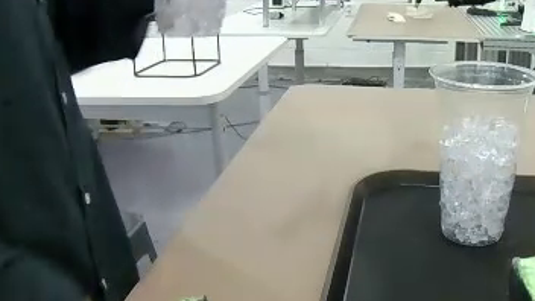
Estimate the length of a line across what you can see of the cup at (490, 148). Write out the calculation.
Real size ~ 15.8 cm
Edges: (484, 63), (497, 241)
Size in pixels = sqrt((497 - 484)**2 + (241 - 63)**2) = 178 px
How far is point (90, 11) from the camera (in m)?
0.498
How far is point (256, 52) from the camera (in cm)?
120.4
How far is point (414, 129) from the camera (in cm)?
73.9
